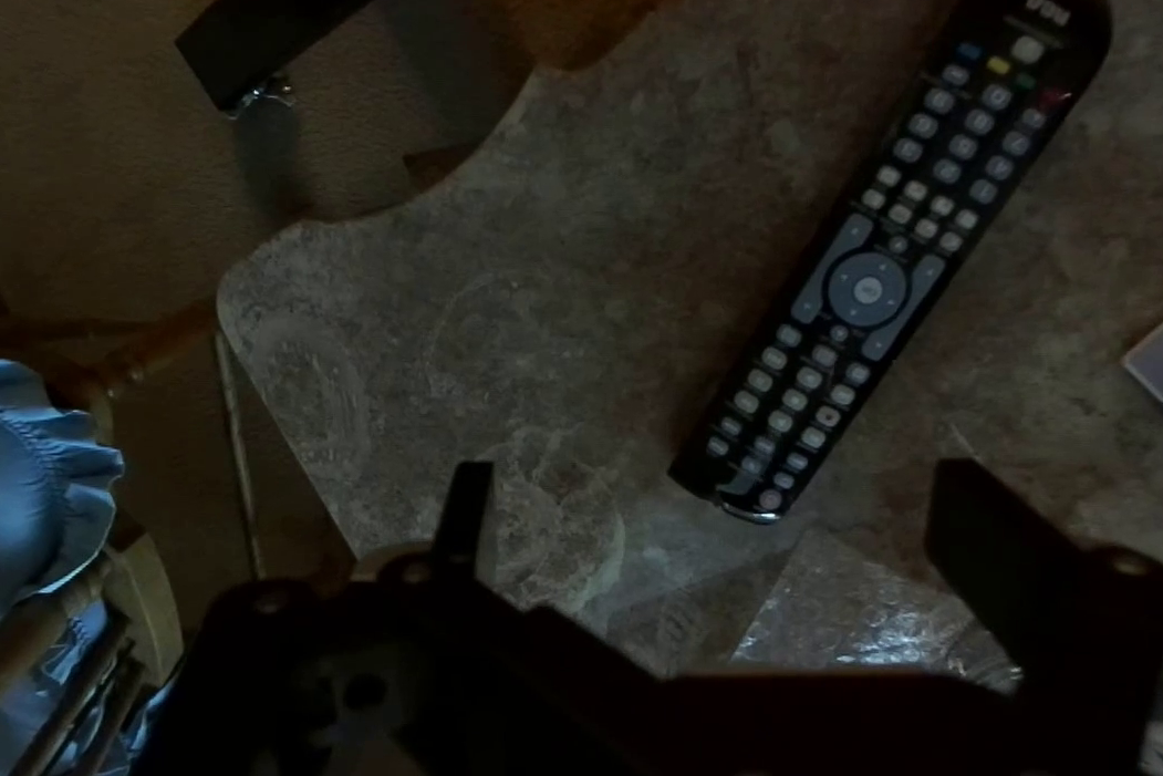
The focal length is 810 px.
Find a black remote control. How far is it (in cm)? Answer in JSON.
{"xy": [1025, 41], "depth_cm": 24.4}
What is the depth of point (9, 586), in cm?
54.8
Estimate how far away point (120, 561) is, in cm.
60.7
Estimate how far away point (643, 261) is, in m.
0.311
